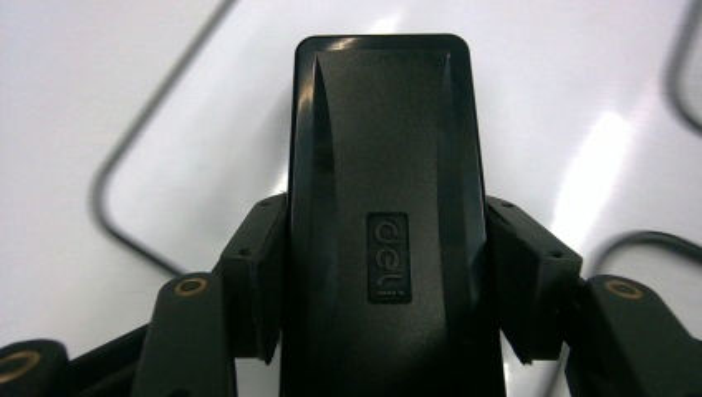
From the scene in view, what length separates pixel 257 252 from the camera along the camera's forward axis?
0.067 m

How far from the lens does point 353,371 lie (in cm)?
7.0

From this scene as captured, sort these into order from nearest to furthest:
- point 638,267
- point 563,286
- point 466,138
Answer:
point 563,286
point 466,138
point 638,267

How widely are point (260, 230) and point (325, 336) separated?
0.025 meters

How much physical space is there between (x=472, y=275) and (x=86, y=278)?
0.128m

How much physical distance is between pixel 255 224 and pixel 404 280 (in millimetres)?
34

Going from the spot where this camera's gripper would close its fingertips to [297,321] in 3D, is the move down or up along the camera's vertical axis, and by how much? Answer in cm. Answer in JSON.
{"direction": "down", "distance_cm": 1.8}

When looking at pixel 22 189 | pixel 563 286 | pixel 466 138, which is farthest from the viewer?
pixel 22 189

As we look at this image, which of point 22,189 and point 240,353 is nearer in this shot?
point 240,353

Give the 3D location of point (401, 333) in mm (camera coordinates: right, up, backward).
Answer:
(10, -27, -72)

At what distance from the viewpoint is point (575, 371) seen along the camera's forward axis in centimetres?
6.2

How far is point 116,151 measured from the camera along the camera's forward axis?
0.134 meters

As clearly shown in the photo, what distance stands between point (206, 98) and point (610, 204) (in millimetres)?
146

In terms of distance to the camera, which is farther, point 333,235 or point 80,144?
point 80,144

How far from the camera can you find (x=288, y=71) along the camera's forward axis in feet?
0.448

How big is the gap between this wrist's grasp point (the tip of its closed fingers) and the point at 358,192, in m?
0.035

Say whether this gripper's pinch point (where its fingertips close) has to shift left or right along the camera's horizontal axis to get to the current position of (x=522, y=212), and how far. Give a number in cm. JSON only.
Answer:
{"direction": "right", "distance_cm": 3.1}

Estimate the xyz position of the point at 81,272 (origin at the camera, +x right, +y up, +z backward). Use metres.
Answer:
(-0.094, -0.026, -0.125)

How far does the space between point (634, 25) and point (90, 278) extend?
0.215 metres

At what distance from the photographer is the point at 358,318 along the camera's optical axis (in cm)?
7.3

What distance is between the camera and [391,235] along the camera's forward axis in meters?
0.078

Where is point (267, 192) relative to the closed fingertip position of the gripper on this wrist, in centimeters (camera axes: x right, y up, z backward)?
(-3.9, 1.0, -1.1)

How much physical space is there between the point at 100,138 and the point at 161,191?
3.8 cm

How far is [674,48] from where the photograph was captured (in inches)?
5.01

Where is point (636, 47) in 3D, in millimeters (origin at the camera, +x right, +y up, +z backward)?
(103, 55, -128)

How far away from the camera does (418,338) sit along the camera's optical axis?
7.2cm

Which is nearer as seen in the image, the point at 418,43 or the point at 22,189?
the point at 418,43
